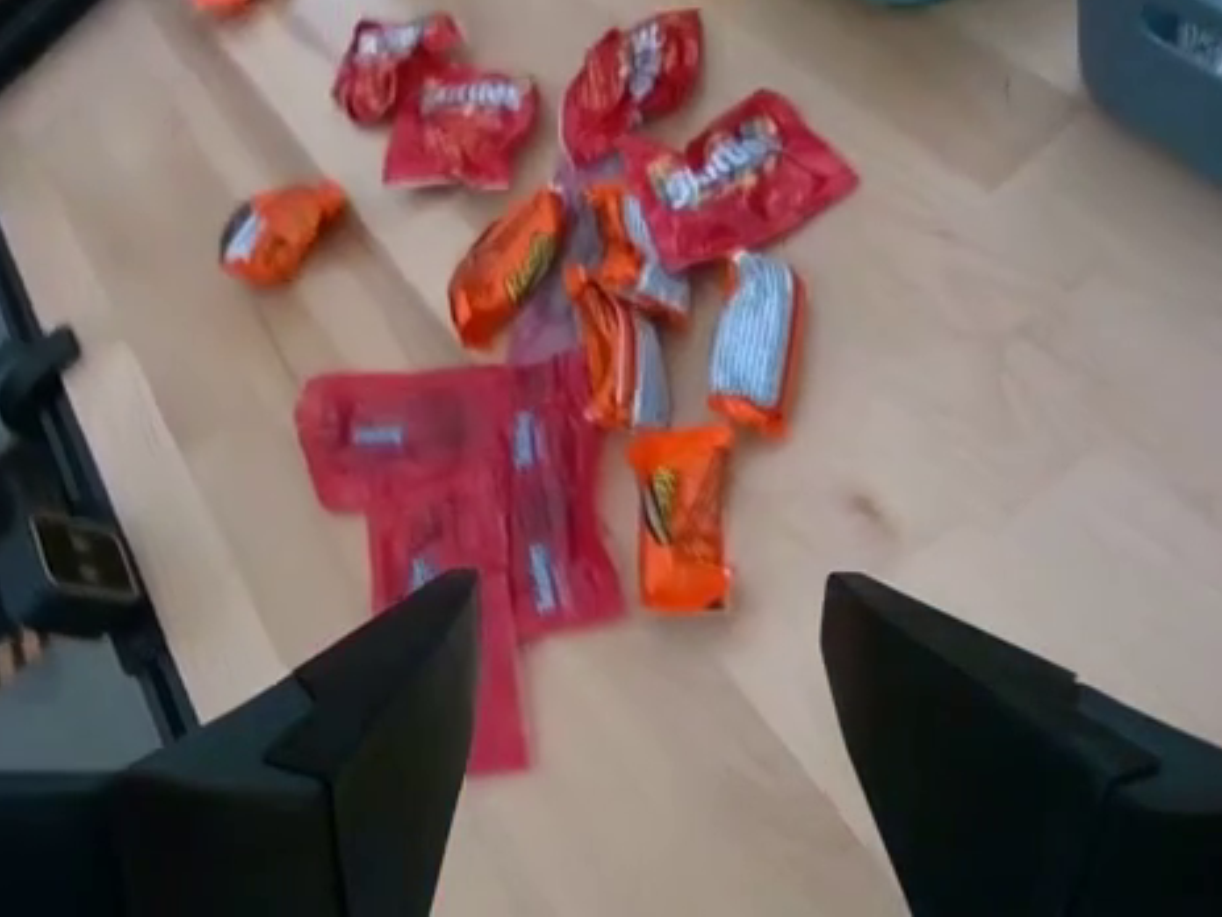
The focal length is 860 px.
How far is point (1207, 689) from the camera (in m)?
0.24
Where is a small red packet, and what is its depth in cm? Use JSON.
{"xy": [733, 191], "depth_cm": 33.2}
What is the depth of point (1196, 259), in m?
0.28
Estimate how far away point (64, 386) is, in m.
0.46
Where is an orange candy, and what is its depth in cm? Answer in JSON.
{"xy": [680, 457], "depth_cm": 30.1}
